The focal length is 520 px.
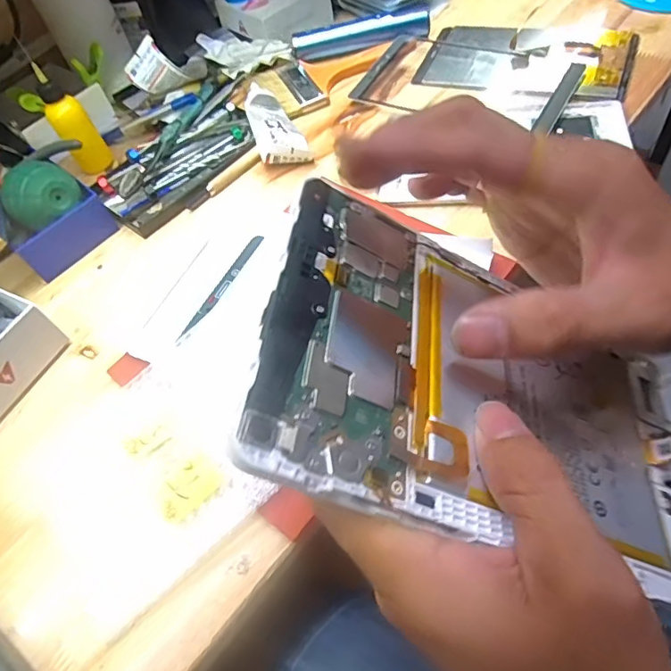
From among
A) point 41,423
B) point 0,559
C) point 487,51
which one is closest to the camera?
point 0,559

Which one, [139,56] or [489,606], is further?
[139,56]

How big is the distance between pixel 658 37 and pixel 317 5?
371 millimetres

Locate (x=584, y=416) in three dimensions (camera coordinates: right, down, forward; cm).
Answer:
(10.2, 3.3, 21.2)

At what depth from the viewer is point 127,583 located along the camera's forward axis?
295 millimetres

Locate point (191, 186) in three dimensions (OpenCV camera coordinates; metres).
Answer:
(-0.134, -0.138, 0.480)

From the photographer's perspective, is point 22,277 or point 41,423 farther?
point 22,277

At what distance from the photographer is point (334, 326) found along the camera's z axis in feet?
0.56

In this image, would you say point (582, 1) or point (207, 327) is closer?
point (207, 327)

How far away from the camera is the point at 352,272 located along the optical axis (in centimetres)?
18.7

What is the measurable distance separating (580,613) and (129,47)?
65.5 centimetres

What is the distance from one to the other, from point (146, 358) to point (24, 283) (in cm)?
17.3

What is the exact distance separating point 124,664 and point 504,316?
10.58 inches

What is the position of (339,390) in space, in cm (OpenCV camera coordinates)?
(0.1, 1.7, 15.7)

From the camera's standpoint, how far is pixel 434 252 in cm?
21.7

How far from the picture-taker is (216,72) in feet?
1.91

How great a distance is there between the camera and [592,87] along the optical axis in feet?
1.57

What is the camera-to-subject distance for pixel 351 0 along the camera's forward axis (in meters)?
0.60

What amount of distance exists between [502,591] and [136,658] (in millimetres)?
229

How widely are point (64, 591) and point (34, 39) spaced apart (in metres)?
0.55

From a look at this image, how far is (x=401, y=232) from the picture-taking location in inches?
8.36

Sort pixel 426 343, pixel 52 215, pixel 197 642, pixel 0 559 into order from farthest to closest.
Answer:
pixel 52 215, pixel 0 559, pixel 197 642, pixel 426 343

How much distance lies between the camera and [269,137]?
49.7cm
